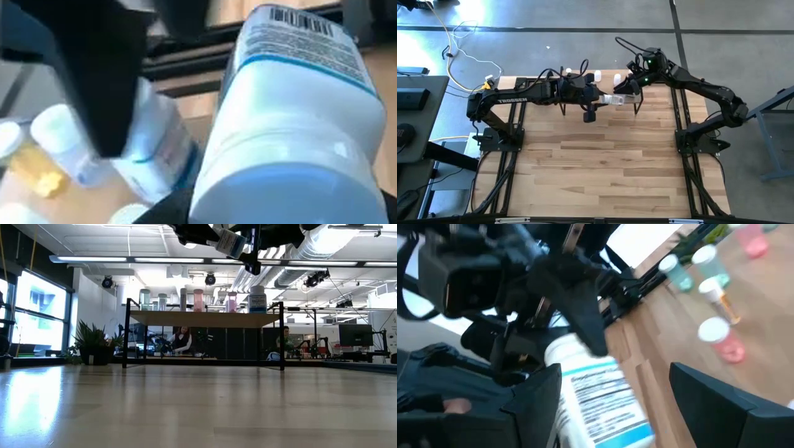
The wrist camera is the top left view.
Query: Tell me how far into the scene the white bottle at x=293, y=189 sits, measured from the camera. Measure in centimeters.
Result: 8.0
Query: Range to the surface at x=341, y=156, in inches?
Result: 3.2
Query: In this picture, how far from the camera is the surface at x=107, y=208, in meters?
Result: 0.326
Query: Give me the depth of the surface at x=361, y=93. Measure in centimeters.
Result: 10.3
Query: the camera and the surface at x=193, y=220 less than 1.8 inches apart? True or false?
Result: False
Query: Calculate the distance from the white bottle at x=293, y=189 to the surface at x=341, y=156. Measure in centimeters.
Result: 1.2
